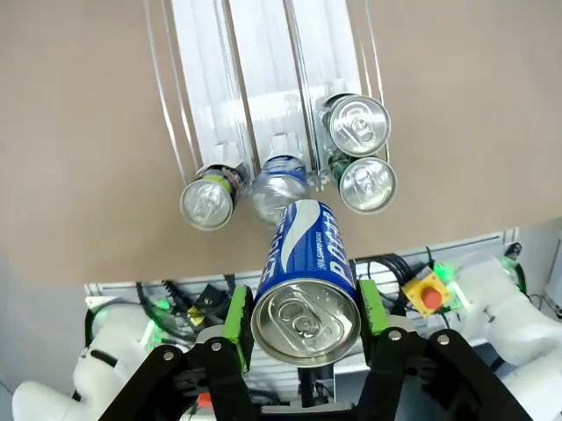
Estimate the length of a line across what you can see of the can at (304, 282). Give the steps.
Actual size: about 4.4 cm
Endpoints: (261, 274), (355, 292)
Size in the image = sqrt((355 - 261)^2 + (292 - 274)^2) = 96 px
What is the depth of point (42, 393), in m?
0.377
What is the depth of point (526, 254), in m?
0.753
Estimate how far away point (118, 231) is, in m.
0.456
